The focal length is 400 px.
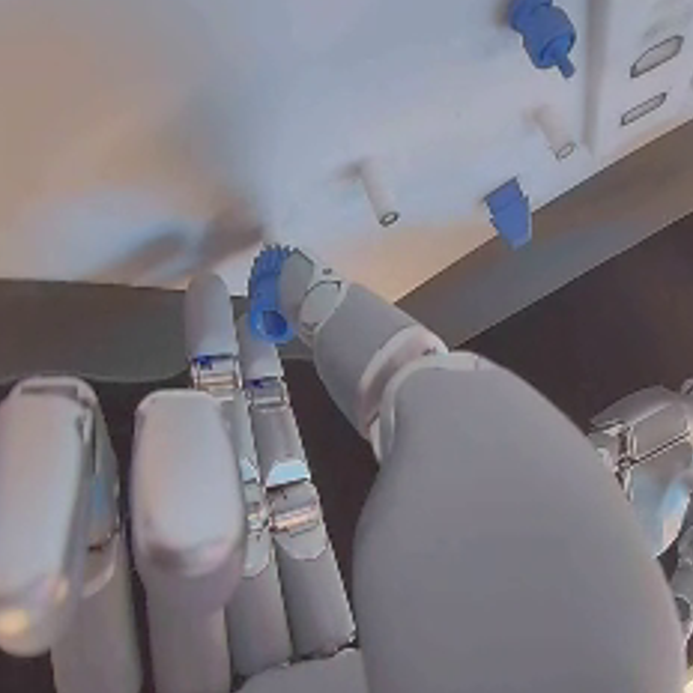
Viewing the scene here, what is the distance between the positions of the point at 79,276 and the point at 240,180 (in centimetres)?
5.8

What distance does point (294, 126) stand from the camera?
10.6cm

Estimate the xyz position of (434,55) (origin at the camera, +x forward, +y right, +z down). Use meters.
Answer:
(0.101, 0.023, -0.065)

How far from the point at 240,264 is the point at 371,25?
0.092 meters

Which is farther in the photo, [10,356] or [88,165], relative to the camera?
[10,356]

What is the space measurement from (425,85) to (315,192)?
4.8 cm

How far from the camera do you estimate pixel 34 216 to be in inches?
3.31

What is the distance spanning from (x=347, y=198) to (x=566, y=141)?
86mm

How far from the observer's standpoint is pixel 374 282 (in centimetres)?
24.2

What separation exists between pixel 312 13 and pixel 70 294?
0.104 metres

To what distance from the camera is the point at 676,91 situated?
13.7cm

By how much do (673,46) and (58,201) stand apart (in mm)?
202

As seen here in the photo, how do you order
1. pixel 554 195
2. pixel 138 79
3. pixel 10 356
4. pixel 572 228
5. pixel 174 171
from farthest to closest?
pixel 572 228 > pixel 554 195 > pixel 10 356 > pixel 174 171 > pixel 138 79

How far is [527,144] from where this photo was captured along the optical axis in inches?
6.35

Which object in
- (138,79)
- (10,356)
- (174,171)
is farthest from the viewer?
(10,356)

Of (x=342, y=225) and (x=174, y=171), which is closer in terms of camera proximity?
(x=174, y=171)

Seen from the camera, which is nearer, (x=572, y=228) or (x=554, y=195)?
(x=554, y=195)

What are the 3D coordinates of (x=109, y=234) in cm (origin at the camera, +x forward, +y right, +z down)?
(10.6, -6.9, -2.8)

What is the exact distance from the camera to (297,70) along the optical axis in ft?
0.293

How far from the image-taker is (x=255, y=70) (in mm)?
84

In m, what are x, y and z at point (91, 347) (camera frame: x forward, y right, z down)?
(0.157, -0.111, -0.002)

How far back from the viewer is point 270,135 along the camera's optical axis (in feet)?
0.344

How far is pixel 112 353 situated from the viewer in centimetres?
17.1
